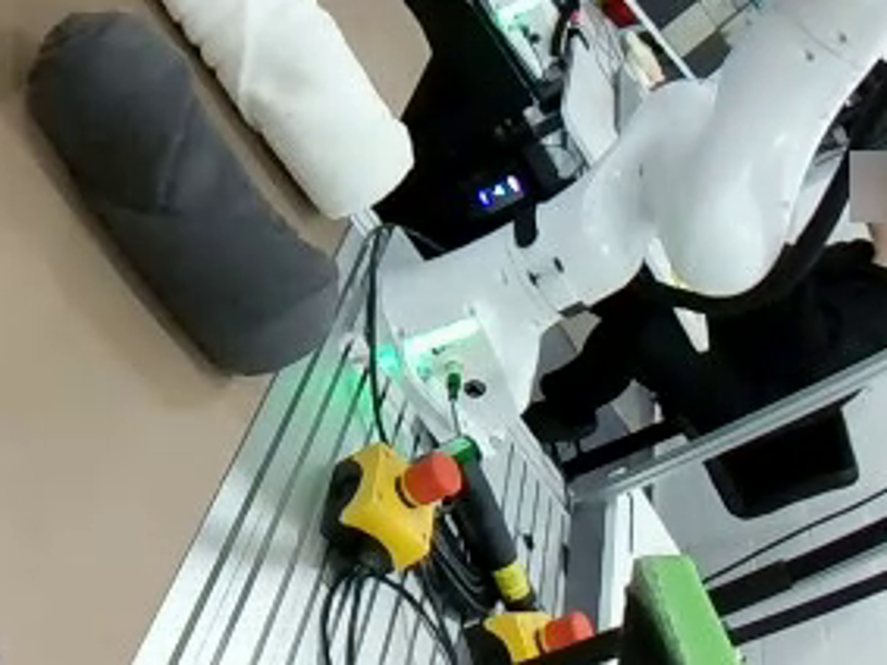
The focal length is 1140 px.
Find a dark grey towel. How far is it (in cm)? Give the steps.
Position in the image: (249, 293)
Opposite edges: (60, 26), (300, 360)
Span in pixels = √((300 − 60)² + (360 − 26)²) = 411 px
True span ≈ 21.1 cm
Distance = focal length × true span ÷ span in pixels = 1140 × 21.1 ÷ 411 = 58.5 cm
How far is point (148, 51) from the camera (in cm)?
54.8
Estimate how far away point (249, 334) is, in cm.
57.8
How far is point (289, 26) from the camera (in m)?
0.723
